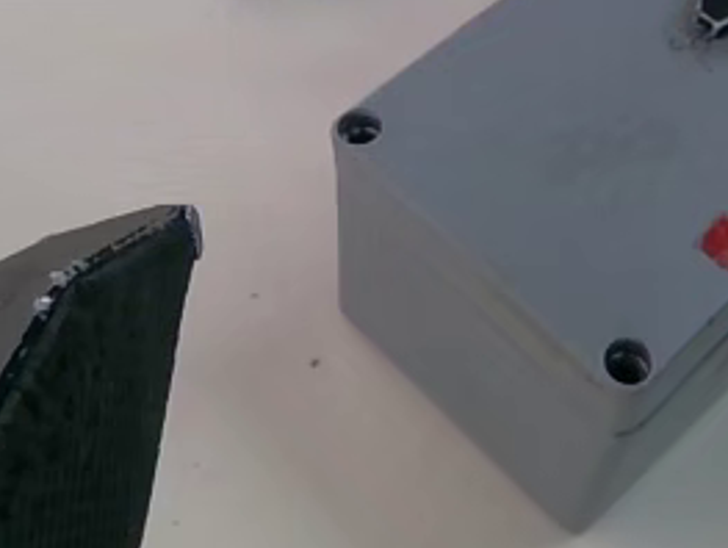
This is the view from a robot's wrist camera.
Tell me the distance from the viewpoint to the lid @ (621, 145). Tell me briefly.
It's about 18 centimetres away.
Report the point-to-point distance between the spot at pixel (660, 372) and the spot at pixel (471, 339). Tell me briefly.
It comes to 4 centimetres.
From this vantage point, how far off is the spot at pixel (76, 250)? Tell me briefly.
9 centimetres or so.
